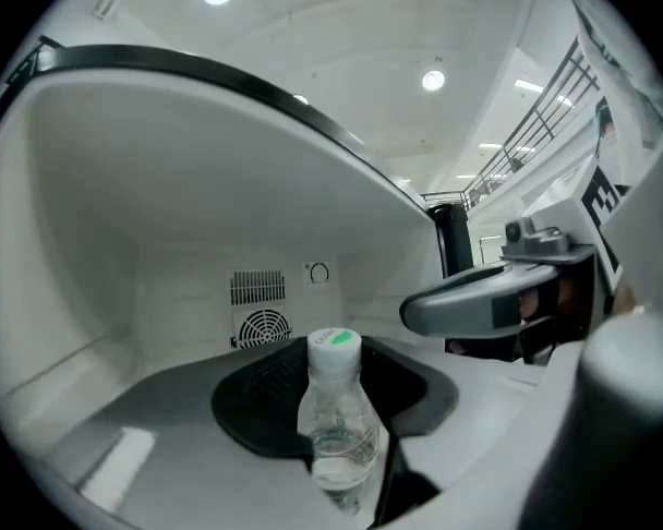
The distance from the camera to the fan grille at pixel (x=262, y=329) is 9.1 in.
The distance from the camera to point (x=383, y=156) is 224.0 in.
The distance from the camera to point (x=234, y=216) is 5.1 in.
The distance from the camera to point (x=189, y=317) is 6.7 in.
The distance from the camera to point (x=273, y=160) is 3.0 in.
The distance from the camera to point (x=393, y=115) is 147.2 in.
